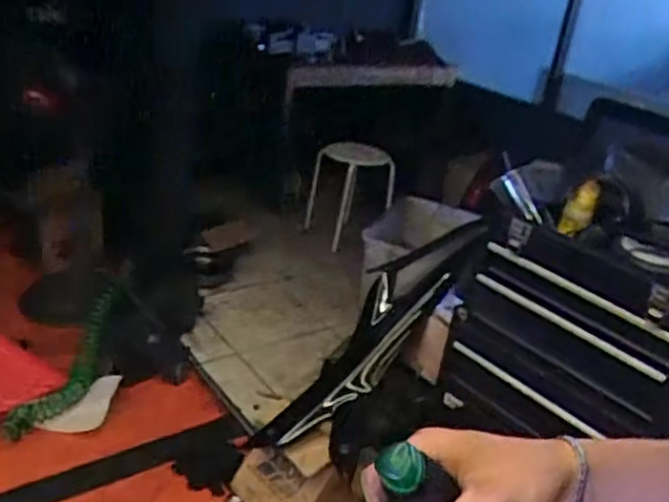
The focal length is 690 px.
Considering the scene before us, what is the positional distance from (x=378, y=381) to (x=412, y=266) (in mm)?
310

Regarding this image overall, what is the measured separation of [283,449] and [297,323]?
1.15 meters

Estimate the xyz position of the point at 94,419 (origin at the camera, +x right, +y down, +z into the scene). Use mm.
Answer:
(-740, 518, 2118)

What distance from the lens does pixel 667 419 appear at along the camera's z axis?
4.152 ft

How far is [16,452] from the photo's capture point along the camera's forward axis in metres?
1.95

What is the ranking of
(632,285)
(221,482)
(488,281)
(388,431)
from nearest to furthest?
(632,285) → (488,281) → (388,431) → (221,482)

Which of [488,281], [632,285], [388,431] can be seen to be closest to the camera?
[632,285]

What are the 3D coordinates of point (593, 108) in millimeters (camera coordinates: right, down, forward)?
(569, -314, 1513)

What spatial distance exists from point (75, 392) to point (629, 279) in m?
1.64

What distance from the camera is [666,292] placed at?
1183mm

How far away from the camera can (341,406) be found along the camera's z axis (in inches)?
64.14

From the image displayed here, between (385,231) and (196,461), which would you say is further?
(385,231)

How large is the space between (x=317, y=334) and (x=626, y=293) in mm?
1606

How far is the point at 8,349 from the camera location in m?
2.40

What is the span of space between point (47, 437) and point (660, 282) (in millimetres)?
1704

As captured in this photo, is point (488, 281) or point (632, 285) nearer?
point (632, 285)

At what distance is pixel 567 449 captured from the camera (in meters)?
0.43

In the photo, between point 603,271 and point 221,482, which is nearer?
point 603,271

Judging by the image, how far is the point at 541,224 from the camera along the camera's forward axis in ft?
4.65

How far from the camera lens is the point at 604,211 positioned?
1404 mm

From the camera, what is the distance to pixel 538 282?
4.503ft

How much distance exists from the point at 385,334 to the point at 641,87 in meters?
0.82

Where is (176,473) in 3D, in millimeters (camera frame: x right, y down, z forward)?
(-448, 630, 1946)
